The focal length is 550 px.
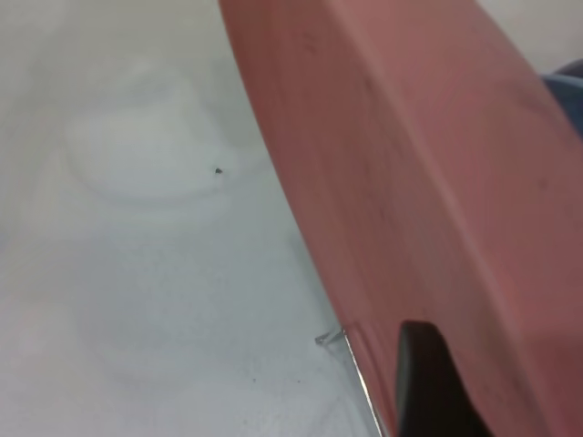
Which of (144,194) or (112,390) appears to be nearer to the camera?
(112,390)

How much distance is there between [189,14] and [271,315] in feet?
0.816

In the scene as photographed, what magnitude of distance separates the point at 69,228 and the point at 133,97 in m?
0.107

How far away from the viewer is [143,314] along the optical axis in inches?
13.57

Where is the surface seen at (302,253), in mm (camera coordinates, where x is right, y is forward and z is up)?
(10, 357, -20)

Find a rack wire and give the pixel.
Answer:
(359, 373)

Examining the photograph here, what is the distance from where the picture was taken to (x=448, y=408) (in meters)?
0.090

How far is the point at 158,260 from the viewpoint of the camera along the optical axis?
0.358 m

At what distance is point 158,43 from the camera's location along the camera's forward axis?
0.426m

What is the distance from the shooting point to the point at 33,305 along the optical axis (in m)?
0.349

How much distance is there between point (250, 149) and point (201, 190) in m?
0.045

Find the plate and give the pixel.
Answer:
(410, 165)

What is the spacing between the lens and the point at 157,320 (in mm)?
343

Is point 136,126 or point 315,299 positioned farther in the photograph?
point 136,126

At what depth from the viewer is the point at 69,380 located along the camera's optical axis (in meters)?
0.331

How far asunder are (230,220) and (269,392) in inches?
4.45

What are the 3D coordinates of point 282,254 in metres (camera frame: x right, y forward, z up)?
(-0.003, 0.357, -0.020)

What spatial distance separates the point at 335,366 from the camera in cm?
32.9

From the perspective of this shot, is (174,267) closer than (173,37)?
Yes
